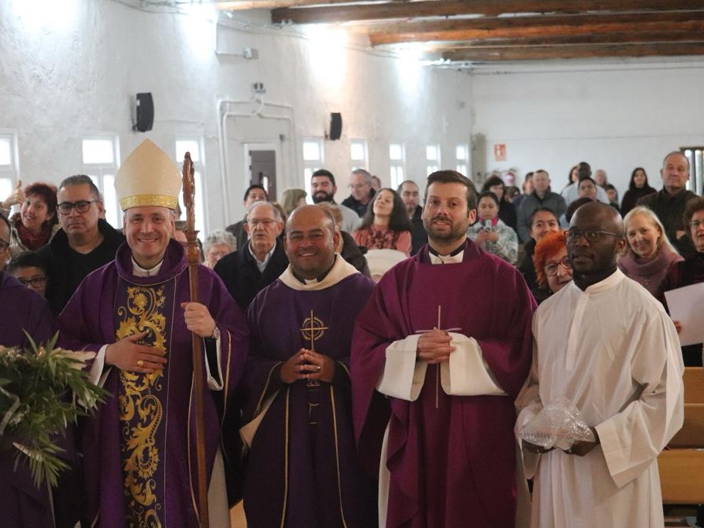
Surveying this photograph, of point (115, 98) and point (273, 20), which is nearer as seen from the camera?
point (115, 98)

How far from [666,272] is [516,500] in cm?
204

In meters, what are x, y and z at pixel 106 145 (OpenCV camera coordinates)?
(-2.33, -1.13, 10.11)

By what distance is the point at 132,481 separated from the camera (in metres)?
4.40

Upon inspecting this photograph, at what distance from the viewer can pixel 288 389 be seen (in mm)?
4532

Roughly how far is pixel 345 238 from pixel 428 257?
1912 mm

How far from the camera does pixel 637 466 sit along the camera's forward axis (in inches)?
149

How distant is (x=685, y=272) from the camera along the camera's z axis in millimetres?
5675

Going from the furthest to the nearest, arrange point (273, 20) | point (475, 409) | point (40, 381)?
point (273, 20)
point (475, 409)
point (40, 381)

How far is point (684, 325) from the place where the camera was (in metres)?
5.48

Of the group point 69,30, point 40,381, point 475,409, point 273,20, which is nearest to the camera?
point 40,381

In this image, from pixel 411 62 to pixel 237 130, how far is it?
727 centimetres

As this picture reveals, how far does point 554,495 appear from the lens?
393cm

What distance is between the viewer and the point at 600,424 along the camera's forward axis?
375cm

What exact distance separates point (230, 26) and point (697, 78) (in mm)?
12983

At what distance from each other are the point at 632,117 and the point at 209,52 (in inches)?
512

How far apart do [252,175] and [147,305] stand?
879 cm

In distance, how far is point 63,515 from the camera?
443 cm

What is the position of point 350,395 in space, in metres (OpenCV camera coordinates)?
(-0.01, 0.56, 4.53)

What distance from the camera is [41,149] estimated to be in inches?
351

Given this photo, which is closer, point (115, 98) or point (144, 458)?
point (144, 458)

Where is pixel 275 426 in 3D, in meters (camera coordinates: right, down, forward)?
(-0.33, 0.69, 4.53)

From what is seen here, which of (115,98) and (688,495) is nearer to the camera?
(688,495)
